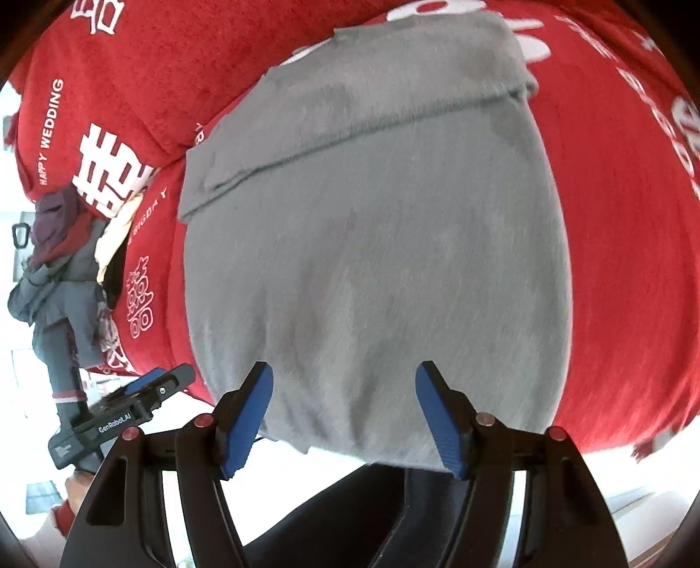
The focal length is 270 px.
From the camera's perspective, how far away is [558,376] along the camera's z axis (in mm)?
123

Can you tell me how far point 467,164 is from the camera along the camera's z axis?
15.1cm

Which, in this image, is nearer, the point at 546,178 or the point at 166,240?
the point at 546,178

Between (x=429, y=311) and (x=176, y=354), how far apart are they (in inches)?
16.72

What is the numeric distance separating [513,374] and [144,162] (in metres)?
0.73

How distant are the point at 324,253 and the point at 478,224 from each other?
0.11 metres

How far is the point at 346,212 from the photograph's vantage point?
0.20 meters

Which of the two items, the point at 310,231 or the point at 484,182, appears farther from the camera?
the point at 310,231

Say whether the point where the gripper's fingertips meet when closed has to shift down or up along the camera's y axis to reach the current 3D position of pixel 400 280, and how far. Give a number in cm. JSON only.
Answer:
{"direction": "up", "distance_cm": 4.7}

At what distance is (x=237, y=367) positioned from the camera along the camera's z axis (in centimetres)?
26.5

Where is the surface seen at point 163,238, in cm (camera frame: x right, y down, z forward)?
(-37.8, -12.1, 46.0)

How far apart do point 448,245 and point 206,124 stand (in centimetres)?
50.1

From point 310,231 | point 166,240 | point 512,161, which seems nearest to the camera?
point 512,161

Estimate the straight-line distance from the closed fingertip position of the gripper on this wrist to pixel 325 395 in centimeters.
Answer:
8.3

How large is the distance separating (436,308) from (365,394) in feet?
0.27

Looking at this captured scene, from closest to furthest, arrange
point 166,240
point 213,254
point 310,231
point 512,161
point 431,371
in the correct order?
1. point 431,371
2. point 512,161
3. point 310,231
4. point 213,254
5. point 166,240

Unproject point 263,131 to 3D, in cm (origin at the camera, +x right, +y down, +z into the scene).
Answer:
(-9.1, -18.5, 24.9)

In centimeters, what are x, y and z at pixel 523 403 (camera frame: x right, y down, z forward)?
(11.7, 7.0, 13.8)

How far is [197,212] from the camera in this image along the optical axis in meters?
0.32

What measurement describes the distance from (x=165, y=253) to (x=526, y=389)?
59.3cm

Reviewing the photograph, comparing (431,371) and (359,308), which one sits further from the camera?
(359,308)

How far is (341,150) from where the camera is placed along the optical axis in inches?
8.09

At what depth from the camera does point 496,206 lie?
0.14 meters

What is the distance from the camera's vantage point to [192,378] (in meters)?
0.20

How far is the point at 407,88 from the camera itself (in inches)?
6.56

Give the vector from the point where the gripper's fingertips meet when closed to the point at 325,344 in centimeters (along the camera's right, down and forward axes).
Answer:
(-1.6, -0.1, 6.8)

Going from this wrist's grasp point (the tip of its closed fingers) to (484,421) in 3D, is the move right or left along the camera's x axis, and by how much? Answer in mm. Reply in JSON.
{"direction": "right", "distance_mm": 44}
